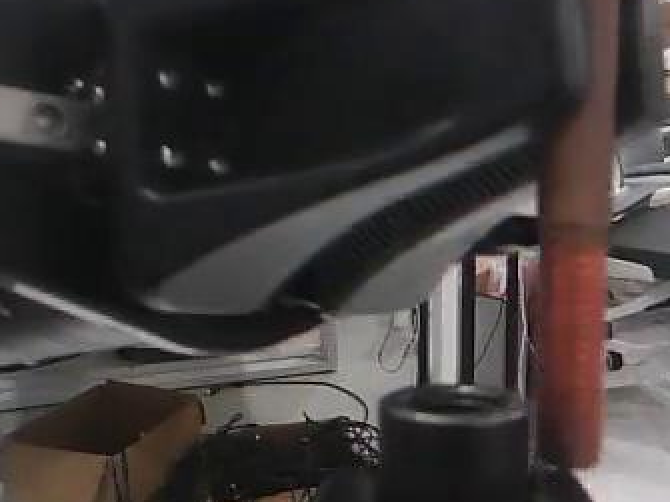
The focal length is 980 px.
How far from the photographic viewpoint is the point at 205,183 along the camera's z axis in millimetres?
150

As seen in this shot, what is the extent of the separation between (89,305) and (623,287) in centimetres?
335.5

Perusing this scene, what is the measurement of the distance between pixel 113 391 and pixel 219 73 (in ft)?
7.382

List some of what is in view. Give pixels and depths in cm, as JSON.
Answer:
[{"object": "black sleeve", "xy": [455, 445], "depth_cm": 10.2}, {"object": "bolt", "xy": [575, 303], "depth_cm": 11.1}]

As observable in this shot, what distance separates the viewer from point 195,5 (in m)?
0.143

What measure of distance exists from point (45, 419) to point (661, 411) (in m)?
1.617

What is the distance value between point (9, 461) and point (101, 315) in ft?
6.925

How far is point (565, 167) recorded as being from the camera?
114mm

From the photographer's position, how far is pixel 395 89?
0.127 m

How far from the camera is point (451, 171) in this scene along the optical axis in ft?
0.406

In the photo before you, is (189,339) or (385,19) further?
(189,339)

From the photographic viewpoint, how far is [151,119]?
15.0 centimetres

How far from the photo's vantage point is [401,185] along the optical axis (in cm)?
12.7

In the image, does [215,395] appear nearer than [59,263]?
No

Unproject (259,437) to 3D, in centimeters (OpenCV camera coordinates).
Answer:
(-16.4, 40.5, 215.3)

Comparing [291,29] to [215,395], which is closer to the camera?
[291,29]

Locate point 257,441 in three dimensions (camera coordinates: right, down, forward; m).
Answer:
(-0.166, 0.409, 2.133)

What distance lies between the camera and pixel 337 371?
9.869 ft
